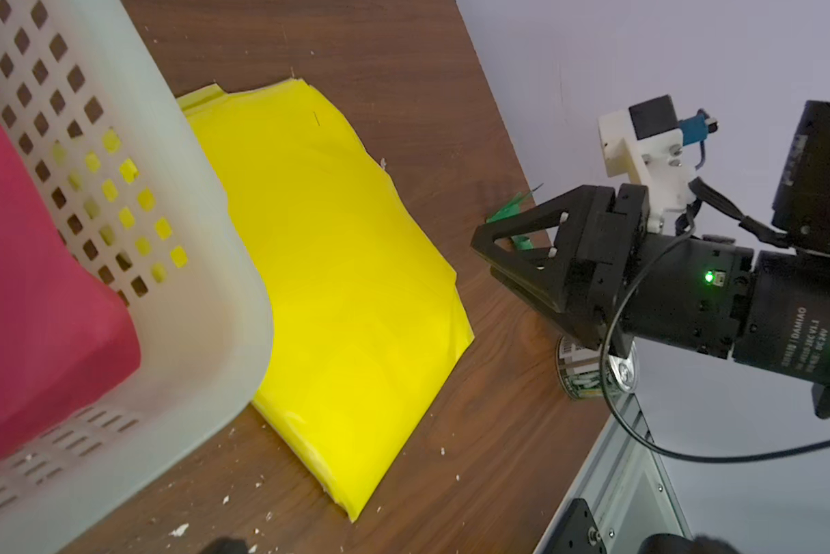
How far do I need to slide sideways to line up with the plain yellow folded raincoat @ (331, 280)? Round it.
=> Around 0.09 m to the left.
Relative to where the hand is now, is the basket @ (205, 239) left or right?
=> The basket @ (205, 239)? left.
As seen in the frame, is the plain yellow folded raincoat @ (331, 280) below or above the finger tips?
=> In the frame, the plain yellow folded raincoat @ (331, 280) is above the finger tips.
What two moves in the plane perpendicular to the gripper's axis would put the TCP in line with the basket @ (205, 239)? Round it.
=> The gripper should go 0.09 m to the left and 0.03 m up.
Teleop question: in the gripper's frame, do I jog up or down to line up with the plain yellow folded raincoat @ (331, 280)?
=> You'd move down.
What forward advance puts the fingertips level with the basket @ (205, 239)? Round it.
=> The basket @ (205, 239) is 0.08 m ahead.
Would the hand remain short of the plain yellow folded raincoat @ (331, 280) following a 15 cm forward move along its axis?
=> yes
